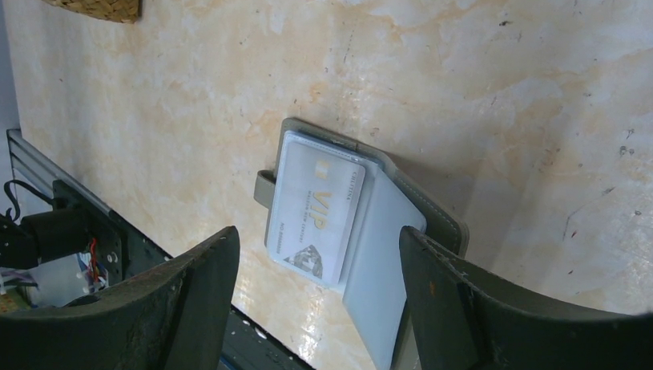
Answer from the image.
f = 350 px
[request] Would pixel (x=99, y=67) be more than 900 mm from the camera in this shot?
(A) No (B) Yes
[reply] A
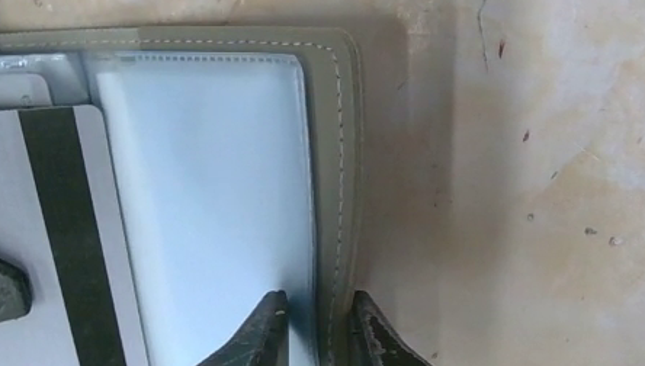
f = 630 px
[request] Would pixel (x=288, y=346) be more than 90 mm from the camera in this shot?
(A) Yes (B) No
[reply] A
